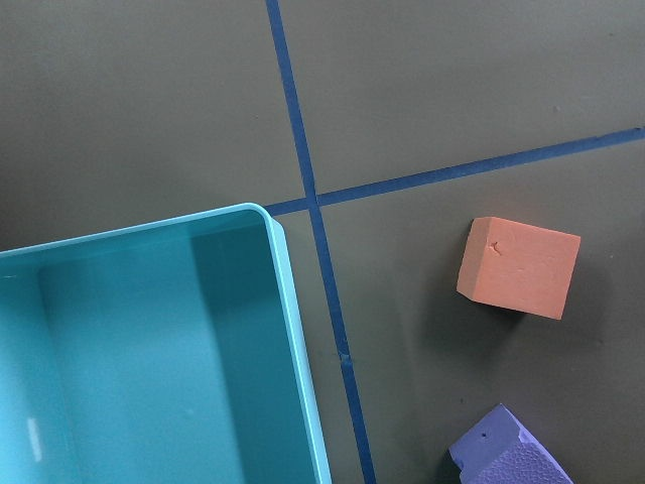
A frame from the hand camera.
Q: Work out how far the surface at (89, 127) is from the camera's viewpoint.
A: Roughly 401 mm.
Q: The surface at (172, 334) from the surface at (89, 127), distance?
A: Roughly 191 mm.
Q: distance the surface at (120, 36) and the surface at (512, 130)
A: Roughly 336 mm.
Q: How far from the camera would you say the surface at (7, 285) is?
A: Roughly 378 mm.
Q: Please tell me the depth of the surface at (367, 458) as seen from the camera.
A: Roughly 399 mm.
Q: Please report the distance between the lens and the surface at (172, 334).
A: Roughly 402 mm.
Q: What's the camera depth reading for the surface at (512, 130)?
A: Roughly 379 mm.
